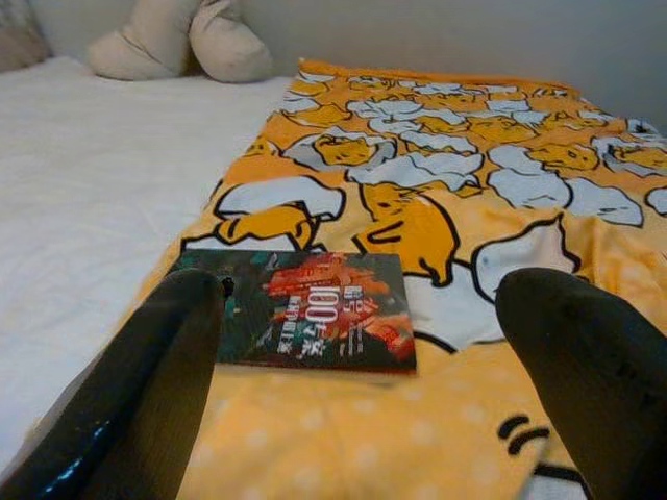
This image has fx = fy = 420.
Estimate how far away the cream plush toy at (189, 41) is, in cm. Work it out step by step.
True size ≈ 40.2 cm
Edge pixels: (96, 41), (261, 41)
Size in the image = 261 - 96 = 165 px
Depth = focal length · true size / size in the image = 420 · 40.2 / 165 = 102.3 cm
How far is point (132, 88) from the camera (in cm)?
97.7
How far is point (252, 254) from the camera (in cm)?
37.6
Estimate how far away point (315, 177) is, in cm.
53.1
